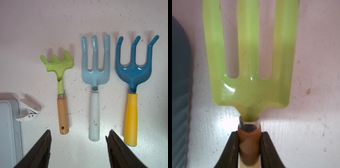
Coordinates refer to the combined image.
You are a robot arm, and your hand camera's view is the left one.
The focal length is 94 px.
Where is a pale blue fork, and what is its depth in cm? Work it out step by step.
Location: (94, 116)
Endpoints: (95, 35), (97, 140)
Size in pixels = √((97 − 95)² + (140 − 35)²) = 105 px
Real size ≈ 21.6 cm
Distance = focal length × real size / size in pixels = 94 × 21.6 / 105 = 19.3 cm
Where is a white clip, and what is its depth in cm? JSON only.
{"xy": [29, 110], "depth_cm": 23.6}
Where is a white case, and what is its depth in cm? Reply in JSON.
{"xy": [2, 130], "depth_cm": 24.4}
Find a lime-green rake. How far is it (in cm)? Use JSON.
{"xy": [62, 113], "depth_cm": 22.0}
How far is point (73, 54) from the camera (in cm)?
23.2
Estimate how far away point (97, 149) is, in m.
0.23
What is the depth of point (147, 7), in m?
0.20
